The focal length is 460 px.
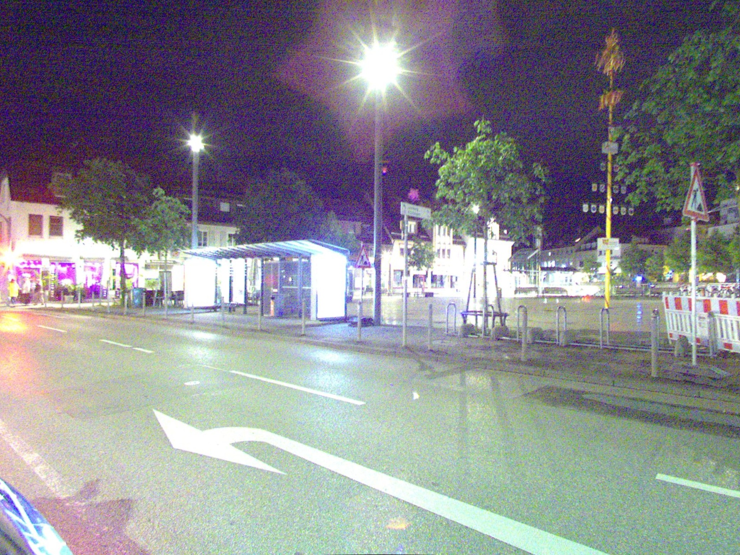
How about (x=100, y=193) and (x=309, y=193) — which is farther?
(x=309, y=193)

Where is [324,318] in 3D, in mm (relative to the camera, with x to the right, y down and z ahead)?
(-1394, 1262, 14497)

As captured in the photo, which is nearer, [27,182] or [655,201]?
[655,201]

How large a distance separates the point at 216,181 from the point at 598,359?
42964 mm

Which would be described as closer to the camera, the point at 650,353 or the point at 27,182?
the point at 650,353

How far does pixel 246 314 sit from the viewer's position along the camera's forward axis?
1973 centimetres

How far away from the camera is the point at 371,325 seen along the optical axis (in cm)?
1407

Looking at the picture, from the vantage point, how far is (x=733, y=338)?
777cm

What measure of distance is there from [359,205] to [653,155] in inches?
1894

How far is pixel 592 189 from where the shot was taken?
880 inches

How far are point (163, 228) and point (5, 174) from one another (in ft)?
66.9

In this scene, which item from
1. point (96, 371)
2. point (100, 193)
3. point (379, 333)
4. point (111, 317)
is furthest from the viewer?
point (100, 193)

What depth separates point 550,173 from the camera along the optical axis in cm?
1162

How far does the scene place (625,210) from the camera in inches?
907

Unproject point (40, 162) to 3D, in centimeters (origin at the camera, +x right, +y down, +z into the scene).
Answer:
(-2534, -861, 3634)

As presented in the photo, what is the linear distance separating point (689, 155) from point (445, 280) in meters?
54.8

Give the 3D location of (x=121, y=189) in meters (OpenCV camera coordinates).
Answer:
(-14.42, -4.98, 27.32)

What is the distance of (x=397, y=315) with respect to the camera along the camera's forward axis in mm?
19155

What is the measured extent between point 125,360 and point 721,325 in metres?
10.8

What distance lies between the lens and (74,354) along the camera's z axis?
9.50m

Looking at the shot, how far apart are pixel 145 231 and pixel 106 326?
28.2 ft

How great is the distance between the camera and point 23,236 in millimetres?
33253

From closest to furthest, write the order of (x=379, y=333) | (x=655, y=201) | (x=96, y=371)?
(x=96, y=371) < (x=655, y=201) < (x=379, y=333)
